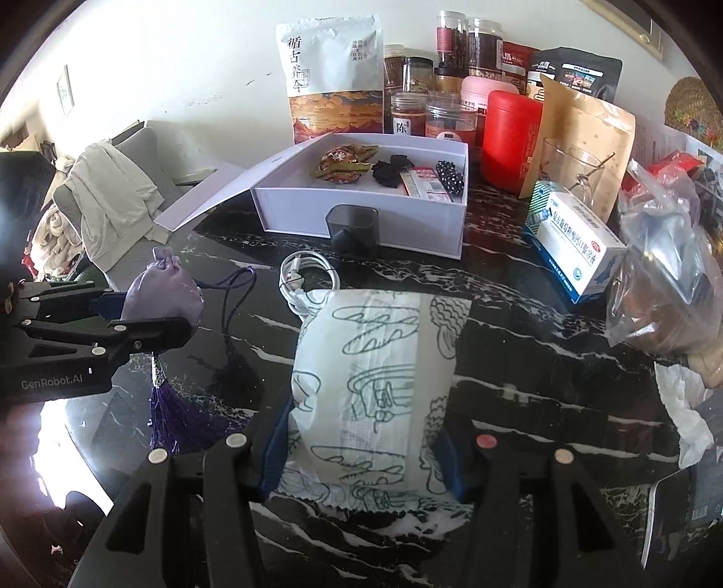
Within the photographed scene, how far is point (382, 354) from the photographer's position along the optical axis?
8.9cm

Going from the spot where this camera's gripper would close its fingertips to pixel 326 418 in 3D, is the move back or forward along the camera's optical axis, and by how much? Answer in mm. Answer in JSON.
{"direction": "back", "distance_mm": 43}

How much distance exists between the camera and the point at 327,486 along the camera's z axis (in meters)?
0.093

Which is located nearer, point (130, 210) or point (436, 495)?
point (436, 495)

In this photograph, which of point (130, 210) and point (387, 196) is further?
point (130, 210)

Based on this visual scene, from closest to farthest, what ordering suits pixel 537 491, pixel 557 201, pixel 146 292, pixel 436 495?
pixel 537 491, pixel 436 495, pixel 146 292, pixel 557 201

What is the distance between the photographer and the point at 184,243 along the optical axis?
0.324 metres

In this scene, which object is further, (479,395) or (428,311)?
(479,395)

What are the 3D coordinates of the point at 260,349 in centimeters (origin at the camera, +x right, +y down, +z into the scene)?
(-7.8, 2.9, 20.7)

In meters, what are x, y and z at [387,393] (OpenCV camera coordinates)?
(0.009, 0.025, 0.084)

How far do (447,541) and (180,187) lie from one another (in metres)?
1.270

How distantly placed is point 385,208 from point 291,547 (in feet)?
0.889

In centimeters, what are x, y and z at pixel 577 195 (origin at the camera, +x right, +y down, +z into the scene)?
(24.5, -13.2, 21.9)

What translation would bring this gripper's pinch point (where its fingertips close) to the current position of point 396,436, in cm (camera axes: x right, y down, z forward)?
(1.1, 0.2, -4.9)

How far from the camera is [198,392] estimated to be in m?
0.184

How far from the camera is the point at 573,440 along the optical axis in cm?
13.8

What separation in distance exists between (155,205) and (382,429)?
1.018 metres

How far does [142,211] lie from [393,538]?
1.024 meters

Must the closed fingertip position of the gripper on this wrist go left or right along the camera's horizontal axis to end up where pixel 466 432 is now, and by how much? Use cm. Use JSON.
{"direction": "right", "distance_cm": 3.3}

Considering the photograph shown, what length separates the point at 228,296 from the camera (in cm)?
24.8

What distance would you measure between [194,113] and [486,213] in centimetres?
95.4

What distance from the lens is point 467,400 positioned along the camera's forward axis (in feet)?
0.558

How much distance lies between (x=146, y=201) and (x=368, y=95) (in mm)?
794

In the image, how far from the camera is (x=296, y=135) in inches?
17.78

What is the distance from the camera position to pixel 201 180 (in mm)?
837

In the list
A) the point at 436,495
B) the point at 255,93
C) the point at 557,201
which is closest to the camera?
the point at 436,495

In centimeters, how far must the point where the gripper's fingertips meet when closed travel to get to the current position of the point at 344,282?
13.5
